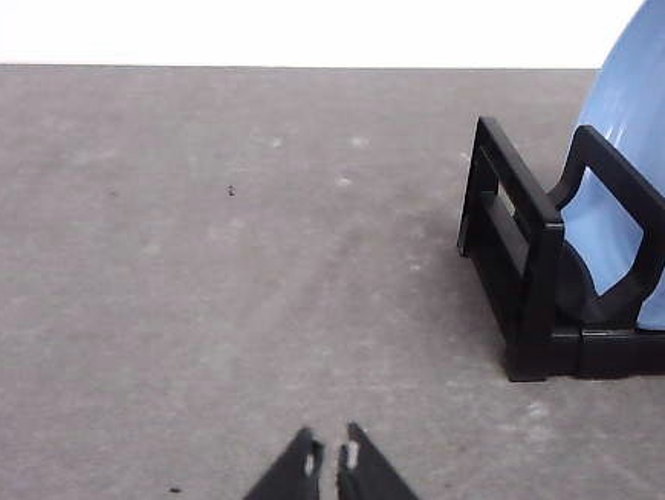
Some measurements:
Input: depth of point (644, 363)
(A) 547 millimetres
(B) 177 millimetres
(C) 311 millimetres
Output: C
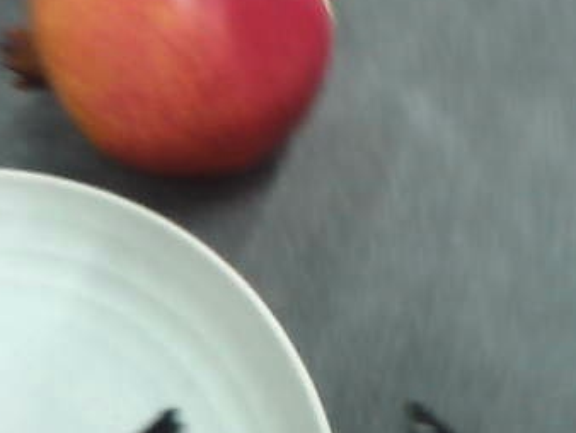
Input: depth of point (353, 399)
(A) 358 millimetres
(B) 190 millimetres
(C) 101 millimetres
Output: B
